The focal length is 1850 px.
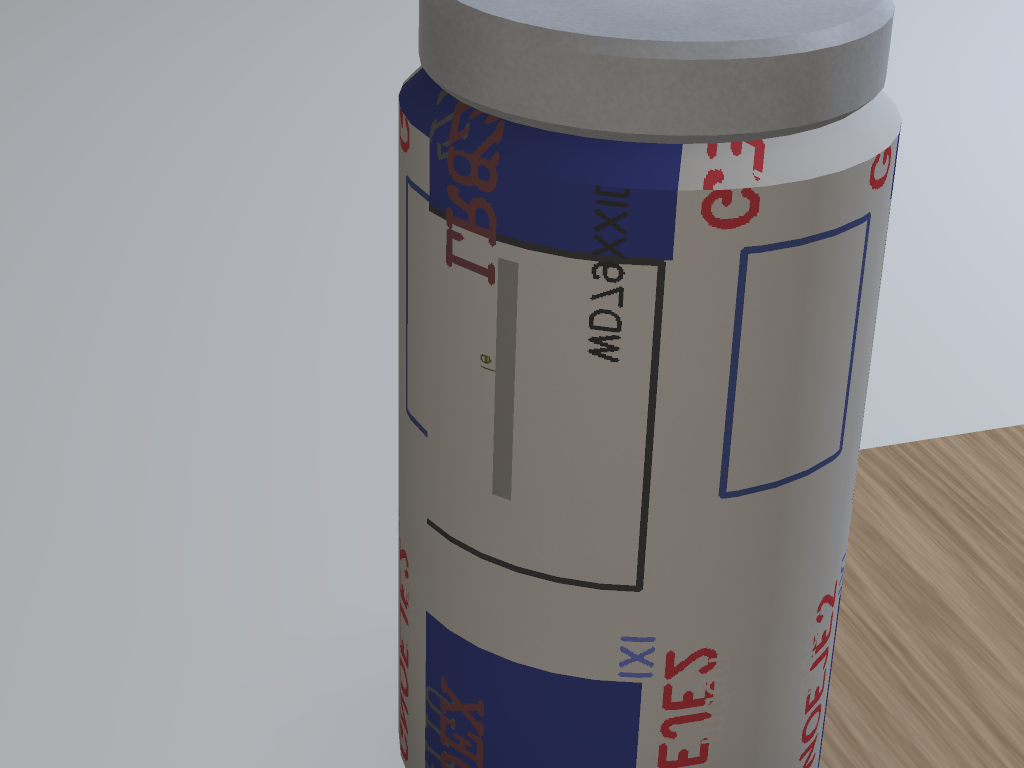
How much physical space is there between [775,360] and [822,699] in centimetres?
8.0

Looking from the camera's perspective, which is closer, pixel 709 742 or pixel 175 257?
pixel 709 742

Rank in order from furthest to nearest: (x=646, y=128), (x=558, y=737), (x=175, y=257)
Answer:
(x=175, y=257), (x=558, y=737), (x=646, y=128)

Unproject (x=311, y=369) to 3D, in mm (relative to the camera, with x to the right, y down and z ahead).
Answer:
(-55, -4, 504)

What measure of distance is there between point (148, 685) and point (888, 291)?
11.00 inches

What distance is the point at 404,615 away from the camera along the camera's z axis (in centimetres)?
32.9

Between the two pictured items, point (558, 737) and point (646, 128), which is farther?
point (558, 737)

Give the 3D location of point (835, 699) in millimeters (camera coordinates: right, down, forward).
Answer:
(66, 64, 375)

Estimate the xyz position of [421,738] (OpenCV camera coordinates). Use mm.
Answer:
(-16, 63, 330)

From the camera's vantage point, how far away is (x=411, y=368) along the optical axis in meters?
0.302

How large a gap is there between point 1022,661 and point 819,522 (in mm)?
110

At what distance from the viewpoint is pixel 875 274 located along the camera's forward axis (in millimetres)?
292

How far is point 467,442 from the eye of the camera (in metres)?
0.292

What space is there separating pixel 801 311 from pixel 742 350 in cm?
1.1

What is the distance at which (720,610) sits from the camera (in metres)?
0.296

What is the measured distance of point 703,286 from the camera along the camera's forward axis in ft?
0.881

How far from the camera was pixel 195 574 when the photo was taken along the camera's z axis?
0.412 meters

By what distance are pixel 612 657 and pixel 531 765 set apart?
0.090 ft

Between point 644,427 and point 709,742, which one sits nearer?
point 644,427

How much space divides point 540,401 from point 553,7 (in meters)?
0.058

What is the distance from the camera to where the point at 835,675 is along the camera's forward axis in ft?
1.256

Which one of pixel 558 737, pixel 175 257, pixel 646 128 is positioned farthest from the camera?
pixel 175 257

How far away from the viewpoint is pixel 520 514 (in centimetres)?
29.1
